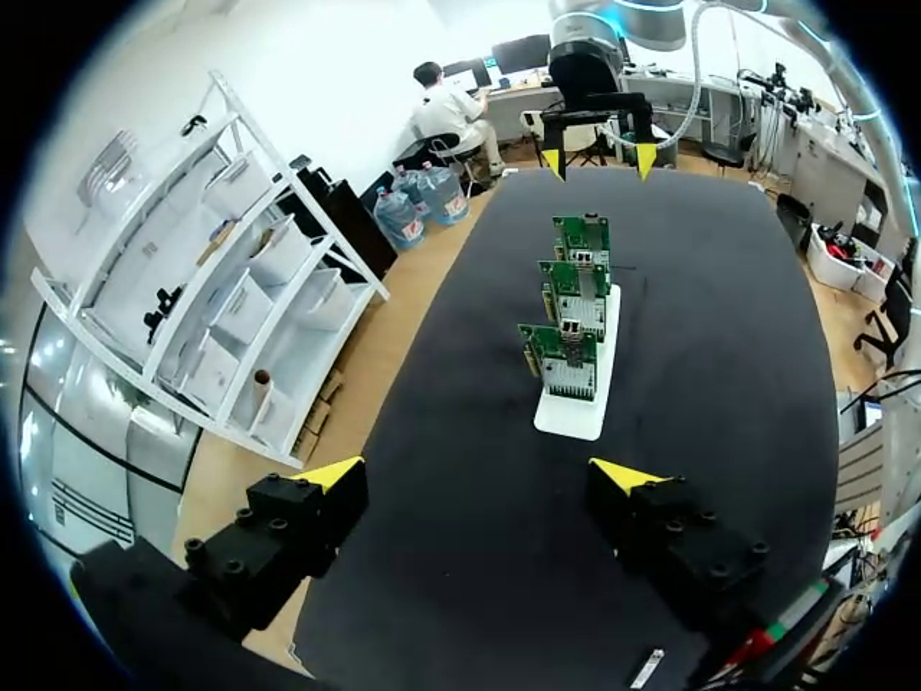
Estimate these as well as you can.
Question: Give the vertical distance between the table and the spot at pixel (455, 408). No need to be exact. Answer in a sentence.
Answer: Its height is 0.00 metres.

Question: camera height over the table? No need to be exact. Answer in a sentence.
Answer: It's 0.34 metres up.

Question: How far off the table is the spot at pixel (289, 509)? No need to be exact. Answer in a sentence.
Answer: Its height is 0.29 metres.

